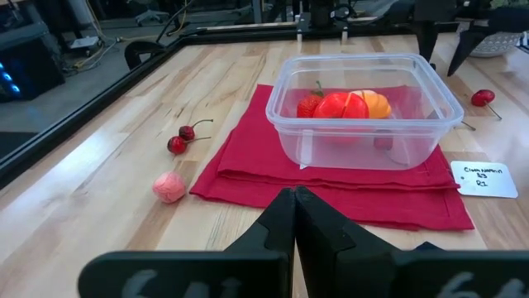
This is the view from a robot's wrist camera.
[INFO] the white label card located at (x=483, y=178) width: 2in.
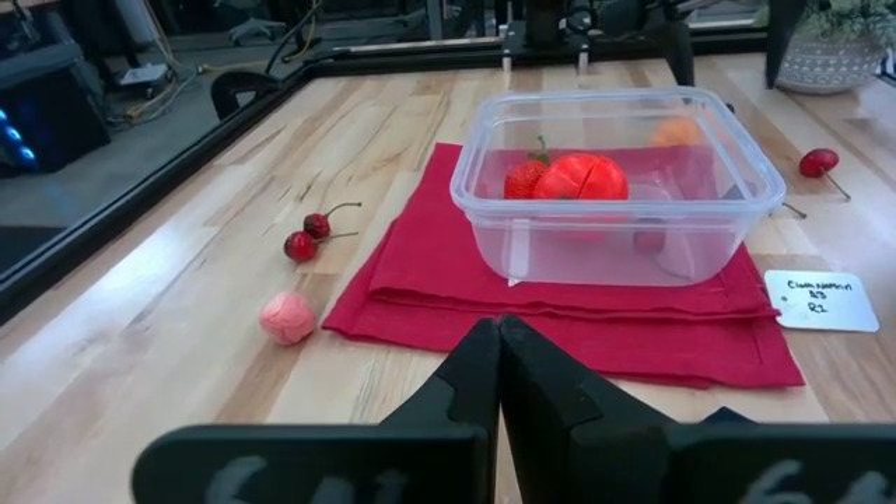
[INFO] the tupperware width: 7in.
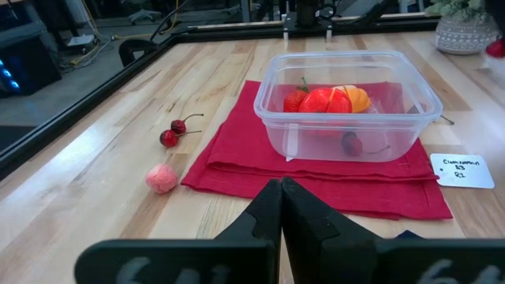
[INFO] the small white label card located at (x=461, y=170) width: 2in.
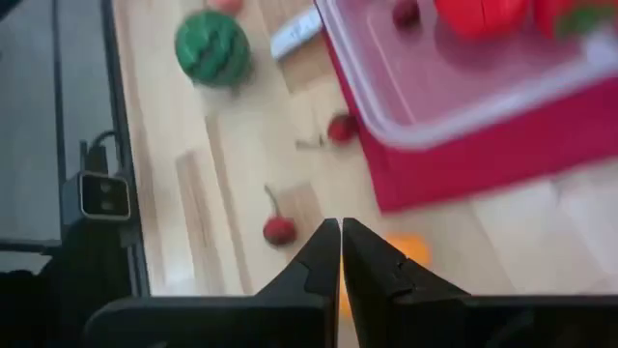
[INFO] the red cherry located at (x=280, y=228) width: 1in.
